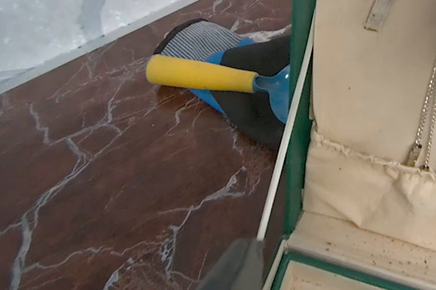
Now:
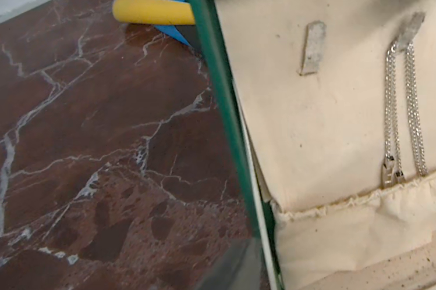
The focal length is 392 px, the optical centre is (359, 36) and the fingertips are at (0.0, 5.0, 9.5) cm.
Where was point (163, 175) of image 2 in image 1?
[190, 279]
